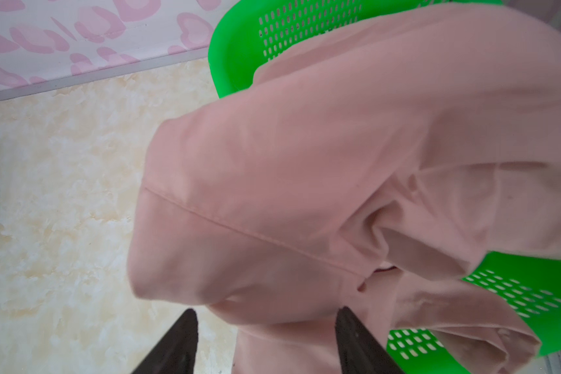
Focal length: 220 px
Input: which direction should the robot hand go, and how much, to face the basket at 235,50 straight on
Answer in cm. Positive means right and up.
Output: (-3.1, +11.2)
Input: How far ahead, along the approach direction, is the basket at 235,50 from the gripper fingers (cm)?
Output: 22.9
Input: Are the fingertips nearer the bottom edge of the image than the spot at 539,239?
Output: yes
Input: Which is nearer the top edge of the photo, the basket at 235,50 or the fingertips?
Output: the basket at 235,50
